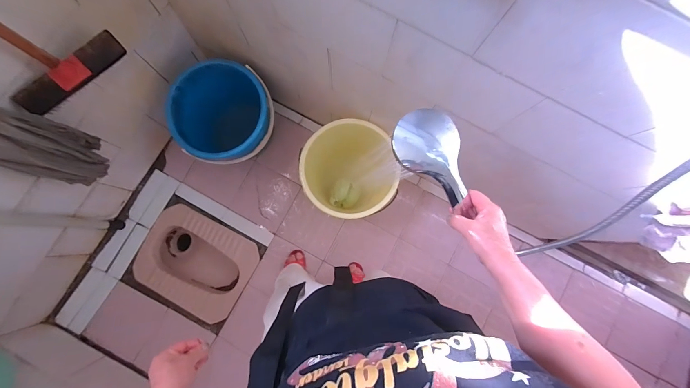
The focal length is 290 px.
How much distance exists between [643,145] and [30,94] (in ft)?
4.366

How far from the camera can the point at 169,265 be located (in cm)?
132.8

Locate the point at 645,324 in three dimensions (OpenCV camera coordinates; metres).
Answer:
(1.257, 0.545, 1.231)

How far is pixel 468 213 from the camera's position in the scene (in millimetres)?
465

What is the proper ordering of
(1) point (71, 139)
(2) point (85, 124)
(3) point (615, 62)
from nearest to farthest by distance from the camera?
1. (3) point (615, 62)
2. (1) point (71, 139)
3. (2) point (85, 124)

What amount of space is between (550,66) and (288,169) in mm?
1041

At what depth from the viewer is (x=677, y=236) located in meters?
0.554

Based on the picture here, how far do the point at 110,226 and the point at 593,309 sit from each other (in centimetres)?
209.9

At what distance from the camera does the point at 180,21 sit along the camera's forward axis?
1.071 m

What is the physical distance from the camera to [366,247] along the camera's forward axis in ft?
4.280

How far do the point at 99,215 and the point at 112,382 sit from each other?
60.9 cm

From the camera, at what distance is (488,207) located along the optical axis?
43.5cm

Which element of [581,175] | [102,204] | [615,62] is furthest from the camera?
[102,204]

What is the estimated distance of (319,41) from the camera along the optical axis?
73.9 centimetres

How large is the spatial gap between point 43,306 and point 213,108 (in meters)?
0.992

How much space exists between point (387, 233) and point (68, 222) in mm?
1196

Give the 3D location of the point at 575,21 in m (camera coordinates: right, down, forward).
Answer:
(0.300, -0.225, 0.383)

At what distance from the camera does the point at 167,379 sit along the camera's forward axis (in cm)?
42.6

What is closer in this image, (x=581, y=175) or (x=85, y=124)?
(x=581, y=175)

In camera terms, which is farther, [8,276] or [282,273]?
[8,276]

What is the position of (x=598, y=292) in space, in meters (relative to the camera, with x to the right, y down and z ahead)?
(1.091, 0.424, 1.264)

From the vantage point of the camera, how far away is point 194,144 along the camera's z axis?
1202 mm

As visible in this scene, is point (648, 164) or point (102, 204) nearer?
point (648, 164)
